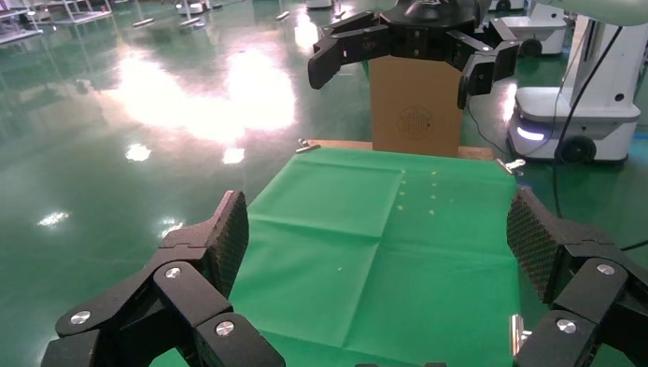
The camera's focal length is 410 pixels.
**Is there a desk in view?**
Yes.

